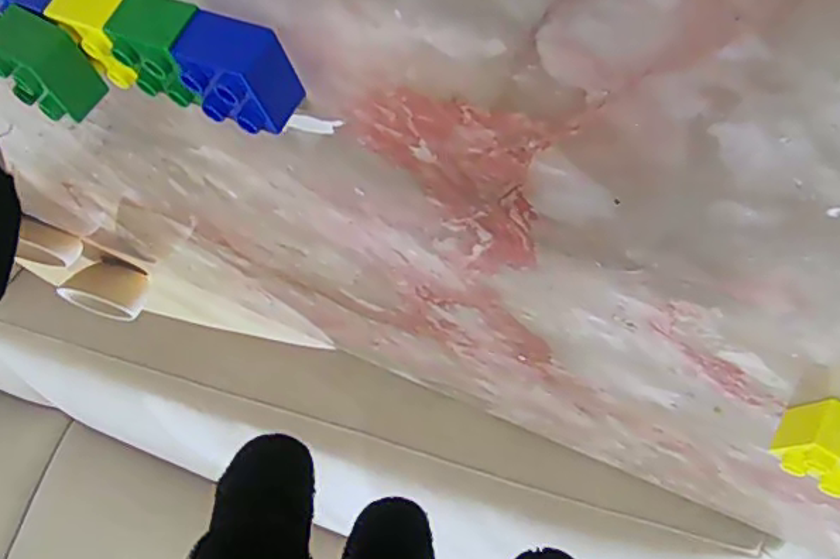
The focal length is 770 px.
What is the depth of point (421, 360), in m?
0.508
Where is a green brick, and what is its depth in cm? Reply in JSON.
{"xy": [38, 58], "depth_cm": 27.8}
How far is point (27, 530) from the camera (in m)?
0.705
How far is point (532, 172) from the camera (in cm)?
23.6
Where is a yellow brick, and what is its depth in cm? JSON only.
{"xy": [836, 446], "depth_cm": 26.7}
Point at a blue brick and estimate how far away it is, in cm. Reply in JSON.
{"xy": [228, 51], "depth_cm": 24.2}
